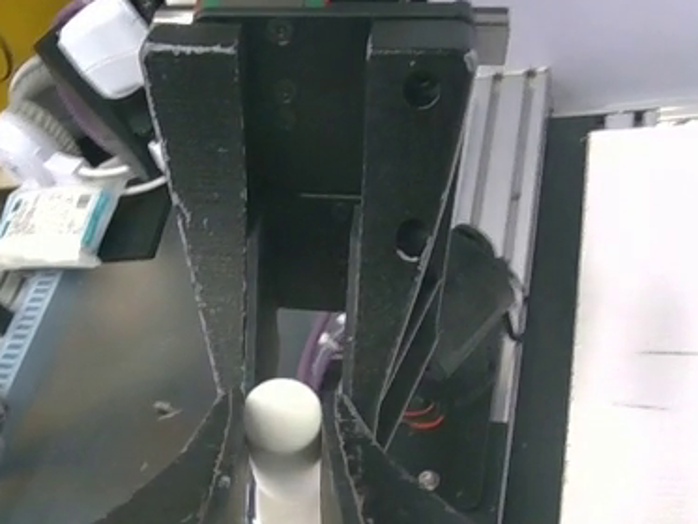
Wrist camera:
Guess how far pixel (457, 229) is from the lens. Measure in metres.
The distance between the lens and pixel (457, 229) is 0.441 metres.
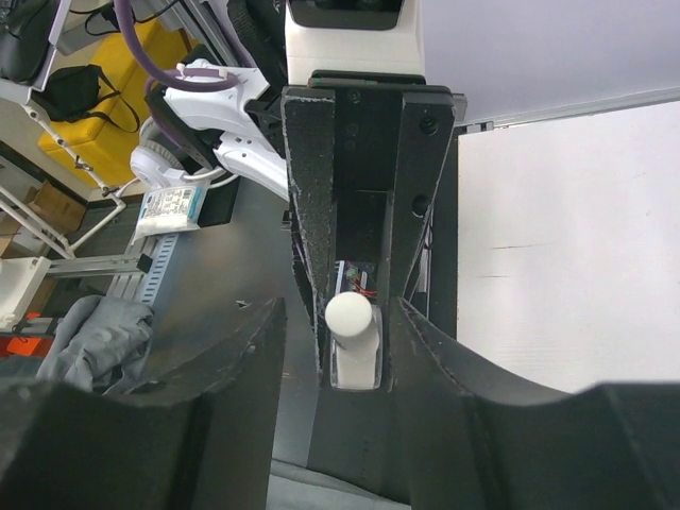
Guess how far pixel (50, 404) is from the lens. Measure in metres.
The distance between the lens and pixel (50, 404) is 0.035 metres.
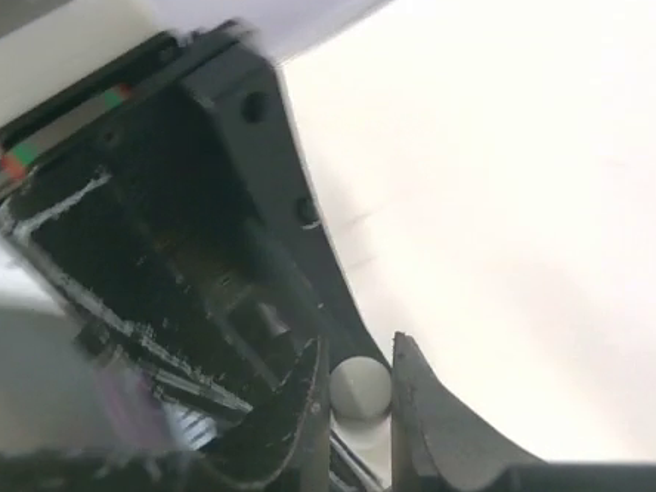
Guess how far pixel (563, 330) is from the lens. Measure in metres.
The distance between the lens and pixel (563, 330) is 0.432 metres.
